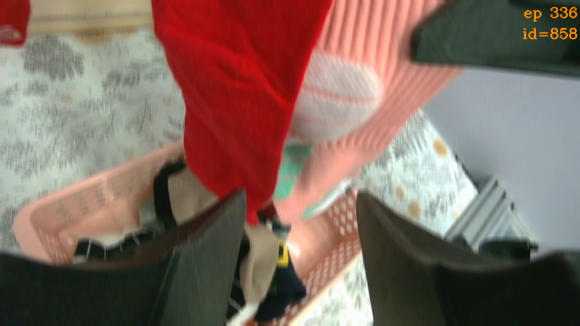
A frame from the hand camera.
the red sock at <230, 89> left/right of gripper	Left
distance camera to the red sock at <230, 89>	5.0 inches
